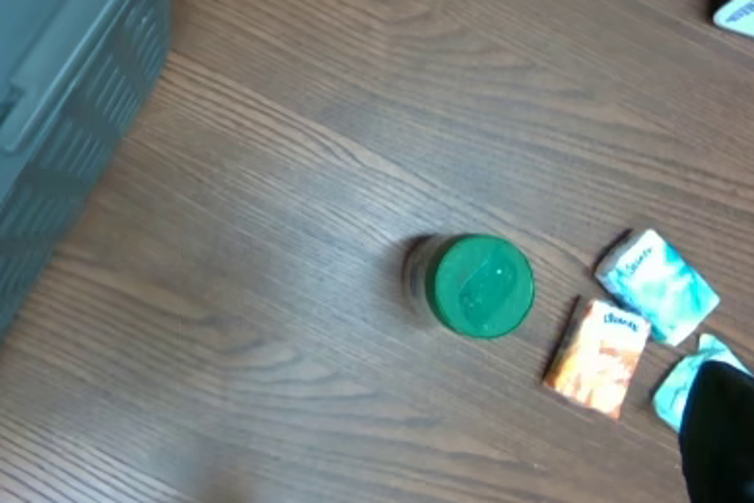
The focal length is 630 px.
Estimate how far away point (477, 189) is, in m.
0.488
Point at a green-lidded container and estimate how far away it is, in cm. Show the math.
Pixel: (467, 270)
Edge pixels: (469, 235), (469, 336)
Size in pixels = 336 - 235 = 101 px
True size ≈ 6.3 cm
Depth = focal length · true size / size in pixels = 630 · 6.3 / 101 = 39.3 cm
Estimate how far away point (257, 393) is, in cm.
46.0
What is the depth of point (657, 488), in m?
0.476
